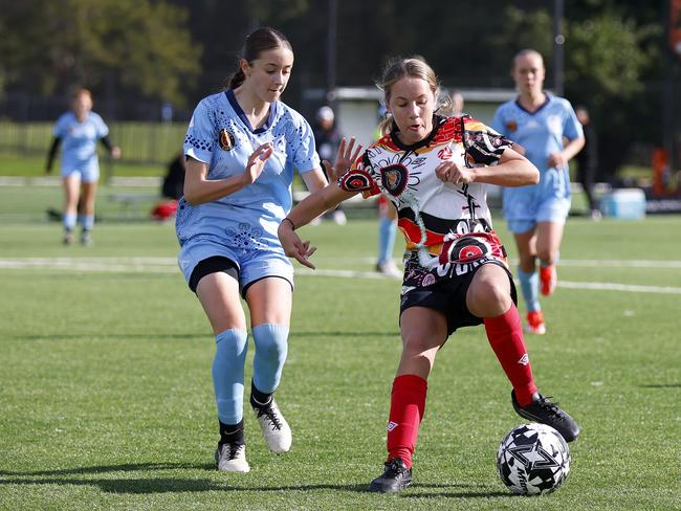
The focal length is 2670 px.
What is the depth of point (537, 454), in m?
10.711
